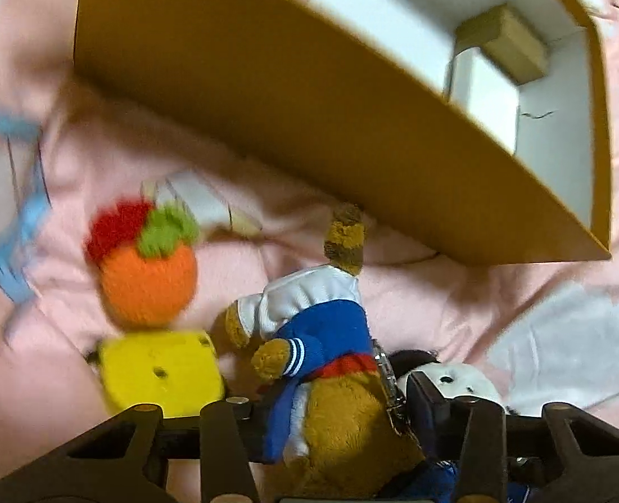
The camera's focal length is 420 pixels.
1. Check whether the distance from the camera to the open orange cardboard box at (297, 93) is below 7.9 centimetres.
no
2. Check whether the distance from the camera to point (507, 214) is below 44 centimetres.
yes
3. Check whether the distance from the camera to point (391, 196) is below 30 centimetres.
yes
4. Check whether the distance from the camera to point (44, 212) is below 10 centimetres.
no
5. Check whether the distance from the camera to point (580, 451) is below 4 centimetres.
no
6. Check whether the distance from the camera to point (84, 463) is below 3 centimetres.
no
